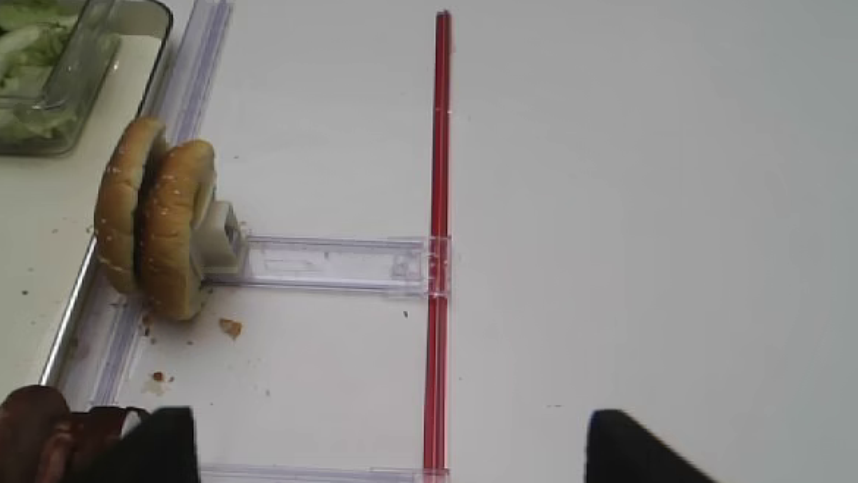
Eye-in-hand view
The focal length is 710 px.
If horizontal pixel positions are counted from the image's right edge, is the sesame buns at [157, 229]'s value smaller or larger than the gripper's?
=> larger
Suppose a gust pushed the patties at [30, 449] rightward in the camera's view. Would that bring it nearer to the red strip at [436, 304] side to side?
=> yes
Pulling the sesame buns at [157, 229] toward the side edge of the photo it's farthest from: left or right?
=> right
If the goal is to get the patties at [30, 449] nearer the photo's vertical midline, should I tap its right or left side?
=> left
